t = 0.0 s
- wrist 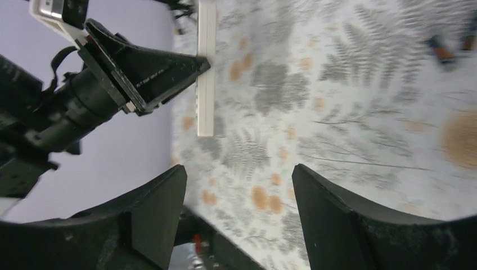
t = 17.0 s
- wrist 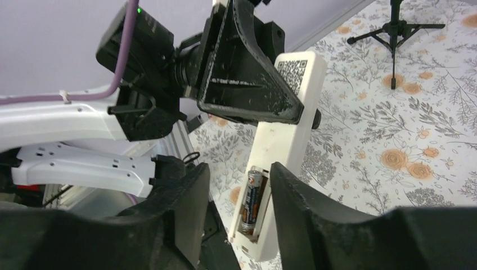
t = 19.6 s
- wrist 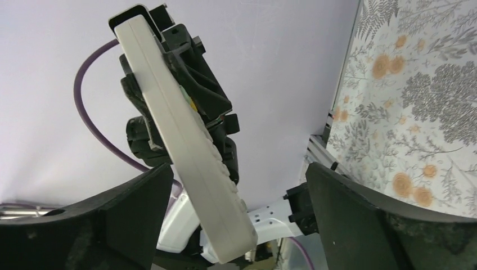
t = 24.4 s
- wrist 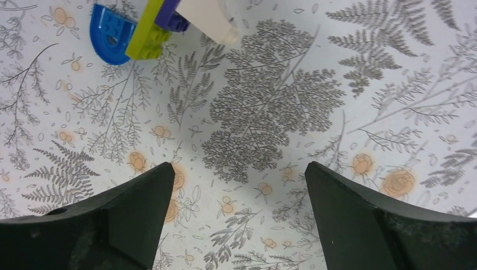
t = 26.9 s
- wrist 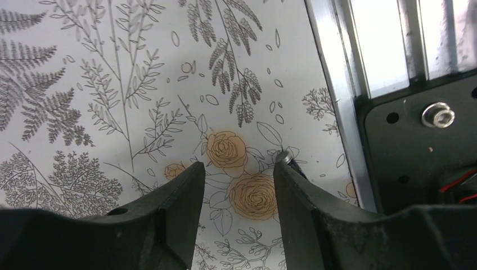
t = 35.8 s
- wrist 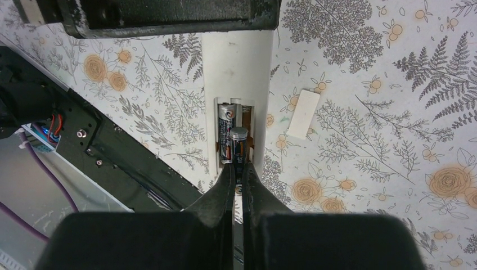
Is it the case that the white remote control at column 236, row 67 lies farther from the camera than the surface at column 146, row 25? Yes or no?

yes

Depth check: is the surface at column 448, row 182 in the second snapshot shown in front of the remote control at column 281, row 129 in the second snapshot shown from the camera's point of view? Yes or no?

no

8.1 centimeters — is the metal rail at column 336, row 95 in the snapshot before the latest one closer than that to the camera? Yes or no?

no

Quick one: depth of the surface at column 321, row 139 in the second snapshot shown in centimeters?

about 50.4 centimeters

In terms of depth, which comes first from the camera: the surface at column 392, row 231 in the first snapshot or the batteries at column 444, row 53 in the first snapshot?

the surface at column 392, row 231 in the first snapshot

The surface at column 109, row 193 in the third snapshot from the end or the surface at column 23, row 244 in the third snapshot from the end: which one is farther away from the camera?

the surface at column 109, row 193 in the third snapshot from the end

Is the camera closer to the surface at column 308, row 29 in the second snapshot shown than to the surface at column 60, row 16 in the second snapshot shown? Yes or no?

no

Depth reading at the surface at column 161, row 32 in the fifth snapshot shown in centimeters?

about 13.6 centimeters

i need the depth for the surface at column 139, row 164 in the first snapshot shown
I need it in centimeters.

about 84.3 centimeters

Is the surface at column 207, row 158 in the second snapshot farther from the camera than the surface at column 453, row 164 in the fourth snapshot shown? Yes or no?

yes

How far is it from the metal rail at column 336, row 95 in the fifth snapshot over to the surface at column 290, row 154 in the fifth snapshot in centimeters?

about 4.5 centimeters

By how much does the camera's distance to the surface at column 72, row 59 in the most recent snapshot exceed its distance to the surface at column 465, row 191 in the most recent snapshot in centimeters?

about 6.9 centimeters

